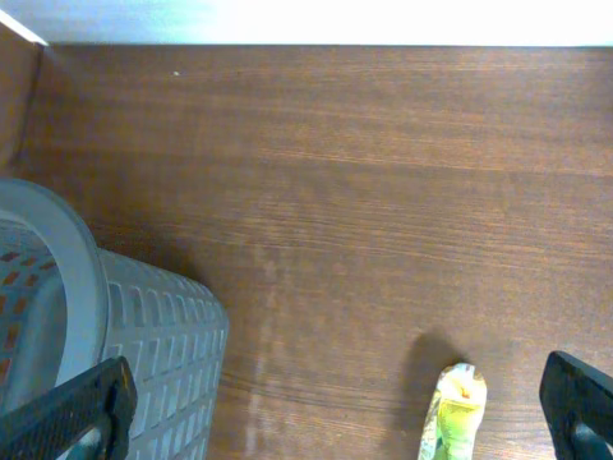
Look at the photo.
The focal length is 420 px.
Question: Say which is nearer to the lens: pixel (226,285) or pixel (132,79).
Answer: pixel (226,285)

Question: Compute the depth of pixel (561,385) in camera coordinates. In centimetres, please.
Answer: 8.2 cm

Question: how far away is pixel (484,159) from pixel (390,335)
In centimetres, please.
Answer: 22.1 cm

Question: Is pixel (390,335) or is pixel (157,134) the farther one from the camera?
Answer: pixel (157,134)

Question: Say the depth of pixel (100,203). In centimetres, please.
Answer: 55.2 cm

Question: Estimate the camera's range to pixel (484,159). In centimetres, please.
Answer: 44.7 cm

